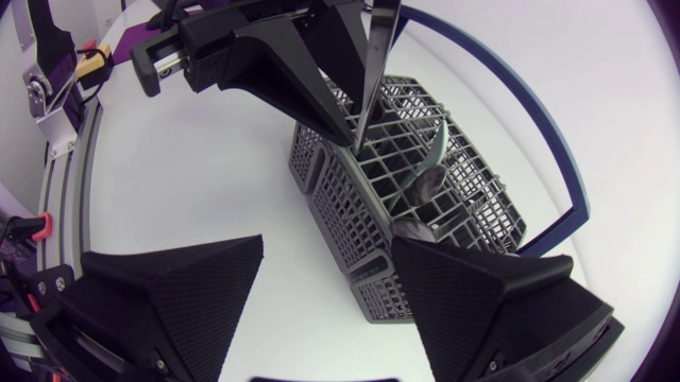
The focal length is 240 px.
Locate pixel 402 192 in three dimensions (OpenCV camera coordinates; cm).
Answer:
(4.6, 0.9, 15.1)

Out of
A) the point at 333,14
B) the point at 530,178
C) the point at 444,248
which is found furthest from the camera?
the point at 530,178

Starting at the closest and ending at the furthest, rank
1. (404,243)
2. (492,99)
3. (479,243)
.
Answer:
(404,243), (479,243), (492,99)

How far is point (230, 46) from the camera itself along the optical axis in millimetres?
90

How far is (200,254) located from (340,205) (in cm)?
13.7

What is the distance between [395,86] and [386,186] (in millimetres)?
126

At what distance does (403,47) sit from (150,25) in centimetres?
72.4

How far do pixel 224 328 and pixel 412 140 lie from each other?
0.178m

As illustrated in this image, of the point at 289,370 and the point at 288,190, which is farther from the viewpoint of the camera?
the point at 288,190

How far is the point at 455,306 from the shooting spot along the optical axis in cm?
5.6

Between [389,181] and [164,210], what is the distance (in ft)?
0.767

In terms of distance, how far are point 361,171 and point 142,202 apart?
0.245m

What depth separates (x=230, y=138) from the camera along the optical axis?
0.965ft

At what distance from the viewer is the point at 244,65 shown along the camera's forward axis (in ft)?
0.363

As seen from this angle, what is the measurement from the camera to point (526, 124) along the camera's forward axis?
1.590 ft

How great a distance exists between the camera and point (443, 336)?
58mm

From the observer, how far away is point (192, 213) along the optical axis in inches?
9.03

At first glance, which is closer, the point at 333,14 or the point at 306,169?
the point at 333,14

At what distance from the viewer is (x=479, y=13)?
47.2cm

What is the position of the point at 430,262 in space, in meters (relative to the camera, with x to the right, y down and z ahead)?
(0.035, 0.029, 0.075)

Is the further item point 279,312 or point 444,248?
point 279,312

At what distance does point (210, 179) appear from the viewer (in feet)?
0.840

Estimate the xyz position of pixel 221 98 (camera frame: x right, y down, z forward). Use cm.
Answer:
(-16.7, -12.4, 33.0)
